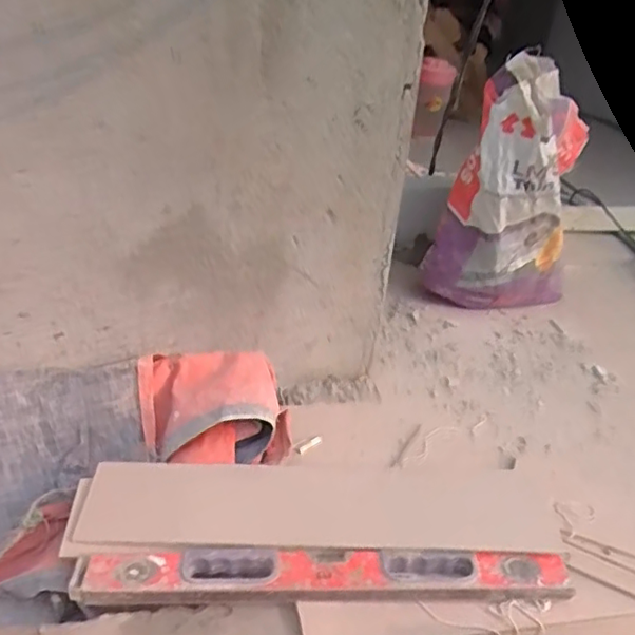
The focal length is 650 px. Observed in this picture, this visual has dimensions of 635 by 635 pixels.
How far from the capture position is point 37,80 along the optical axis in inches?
29.94

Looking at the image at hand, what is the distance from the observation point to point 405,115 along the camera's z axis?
89.7 cm

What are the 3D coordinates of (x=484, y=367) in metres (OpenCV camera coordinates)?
(0.299, 0.090, 1.168)

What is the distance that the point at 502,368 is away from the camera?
3.822 feet

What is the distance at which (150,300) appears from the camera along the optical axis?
0.972 meters

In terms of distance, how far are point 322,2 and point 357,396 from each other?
597 mm

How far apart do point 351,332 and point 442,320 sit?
316mm

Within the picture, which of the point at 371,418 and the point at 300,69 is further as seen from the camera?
the point at 371,418

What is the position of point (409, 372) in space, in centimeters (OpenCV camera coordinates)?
(16.2, 9.7, 114.5)

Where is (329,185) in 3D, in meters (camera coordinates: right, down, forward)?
(0.017, -0.188, 0.929)

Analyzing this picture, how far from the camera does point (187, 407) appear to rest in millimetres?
916

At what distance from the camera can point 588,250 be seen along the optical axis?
159.9 cm

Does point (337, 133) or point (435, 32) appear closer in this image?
point (337, 133)

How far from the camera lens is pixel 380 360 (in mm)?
1148

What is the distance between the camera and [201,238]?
0.940 meters

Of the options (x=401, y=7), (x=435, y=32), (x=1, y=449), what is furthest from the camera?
(x=435, y=32)

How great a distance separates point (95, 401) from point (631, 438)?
82.5cm

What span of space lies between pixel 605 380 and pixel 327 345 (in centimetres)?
51.0

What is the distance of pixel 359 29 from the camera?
84.9 cm

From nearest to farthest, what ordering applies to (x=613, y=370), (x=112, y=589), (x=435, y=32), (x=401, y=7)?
(x=112, y=589), (x=401, y=7), (x=613, y=370), (x=435, y=32)

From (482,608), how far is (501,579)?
0.127ft

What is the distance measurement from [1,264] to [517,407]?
31.97 inches

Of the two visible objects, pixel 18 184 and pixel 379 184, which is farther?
pixel 379 184
